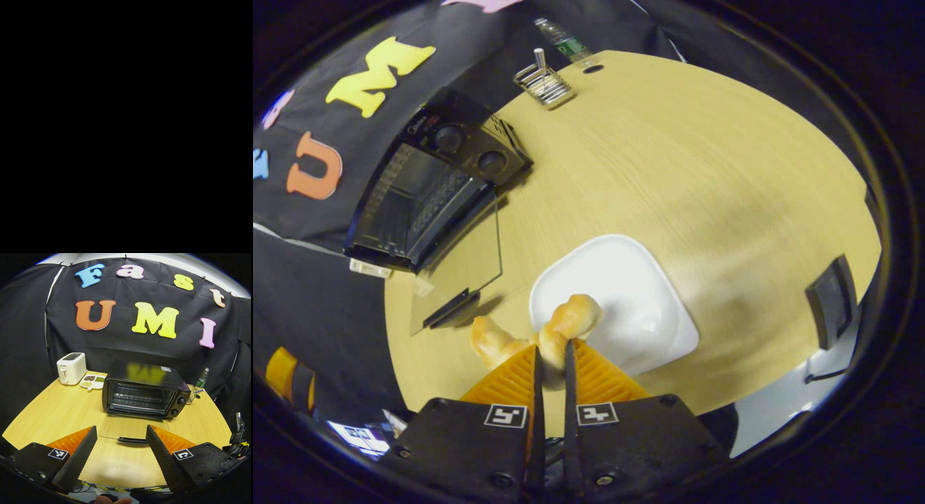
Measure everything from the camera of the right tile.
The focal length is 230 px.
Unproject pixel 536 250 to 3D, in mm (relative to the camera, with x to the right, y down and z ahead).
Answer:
(-64, -3, 272)

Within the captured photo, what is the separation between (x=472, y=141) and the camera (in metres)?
0.220

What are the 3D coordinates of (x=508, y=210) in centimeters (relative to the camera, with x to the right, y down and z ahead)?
(-12.0, -7.3, 31.8)

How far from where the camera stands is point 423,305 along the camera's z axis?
1.204ft

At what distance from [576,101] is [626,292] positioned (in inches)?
15.32

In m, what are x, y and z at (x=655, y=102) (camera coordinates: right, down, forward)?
(0.116, -0.256, 0.257)

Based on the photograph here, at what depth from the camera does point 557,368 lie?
0.390ft

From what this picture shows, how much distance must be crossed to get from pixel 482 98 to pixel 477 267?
63.4cm

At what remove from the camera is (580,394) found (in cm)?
8.2

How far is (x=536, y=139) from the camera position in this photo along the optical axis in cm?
34.4

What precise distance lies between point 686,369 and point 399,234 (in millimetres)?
553

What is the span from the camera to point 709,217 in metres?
0.194

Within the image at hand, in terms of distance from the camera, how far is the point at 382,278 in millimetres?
601

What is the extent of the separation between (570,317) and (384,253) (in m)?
0.416

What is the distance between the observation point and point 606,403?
2.63 inches

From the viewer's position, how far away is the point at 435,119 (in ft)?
0.539

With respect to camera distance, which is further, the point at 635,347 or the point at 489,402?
the point at 635,347

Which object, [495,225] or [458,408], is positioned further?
[495,225]

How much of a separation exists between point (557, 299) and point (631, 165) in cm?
19.4

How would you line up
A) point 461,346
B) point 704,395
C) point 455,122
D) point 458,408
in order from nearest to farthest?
point 458,408
point 704,395
point 455,122
point 461,346

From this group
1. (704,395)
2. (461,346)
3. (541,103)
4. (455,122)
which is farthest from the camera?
(541,103)

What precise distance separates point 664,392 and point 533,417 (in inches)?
6.17

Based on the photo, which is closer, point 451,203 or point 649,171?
point 649,171
